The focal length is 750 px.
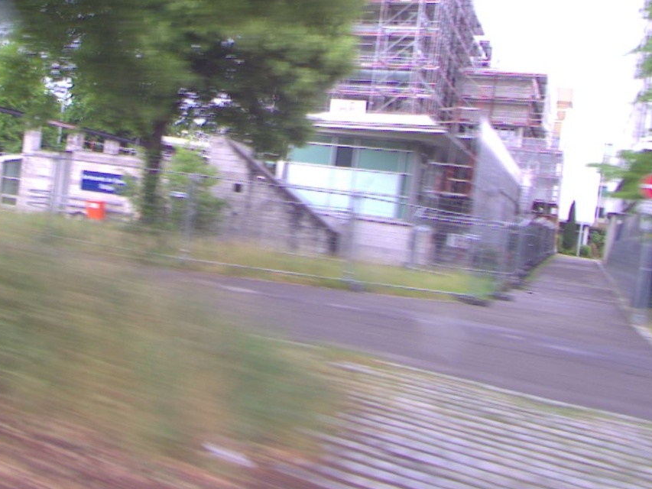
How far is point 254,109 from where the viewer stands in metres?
19.4

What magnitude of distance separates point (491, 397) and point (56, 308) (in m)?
4.20

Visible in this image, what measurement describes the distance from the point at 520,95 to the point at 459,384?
63.4m

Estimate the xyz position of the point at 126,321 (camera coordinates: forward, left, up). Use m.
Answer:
(5.02, 1.36, -0.51)

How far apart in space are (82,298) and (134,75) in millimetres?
2461

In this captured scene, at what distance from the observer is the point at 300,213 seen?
89.5 ft

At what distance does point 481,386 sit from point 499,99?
62179 mm

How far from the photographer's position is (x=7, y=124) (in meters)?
41.6

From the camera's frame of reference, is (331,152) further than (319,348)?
Yes

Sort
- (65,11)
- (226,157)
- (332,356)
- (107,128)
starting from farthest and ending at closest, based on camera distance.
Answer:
(226,157)
(107,128)
(332,356)
(65,11)

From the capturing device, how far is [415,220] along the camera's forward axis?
27236 mm

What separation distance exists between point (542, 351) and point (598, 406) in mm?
3234

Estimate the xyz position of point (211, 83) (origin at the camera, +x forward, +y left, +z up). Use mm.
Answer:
(17530, 2717, 3655)

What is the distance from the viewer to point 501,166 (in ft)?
121

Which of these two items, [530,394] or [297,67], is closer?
[530,394]

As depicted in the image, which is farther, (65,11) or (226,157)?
(226,157)

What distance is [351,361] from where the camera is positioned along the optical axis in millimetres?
7805

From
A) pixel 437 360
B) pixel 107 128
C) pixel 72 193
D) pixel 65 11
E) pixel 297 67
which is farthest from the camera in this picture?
pixel 72 193

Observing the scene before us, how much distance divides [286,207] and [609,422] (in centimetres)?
2103

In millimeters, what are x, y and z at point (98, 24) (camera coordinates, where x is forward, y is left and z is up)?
(6247, 1965, 1836)

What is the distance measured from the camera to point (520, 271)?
30659 millimetres

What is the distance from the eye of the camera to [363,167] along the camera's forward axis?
29899 mm

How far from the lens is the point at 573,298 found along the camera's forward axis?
2762 centimetres
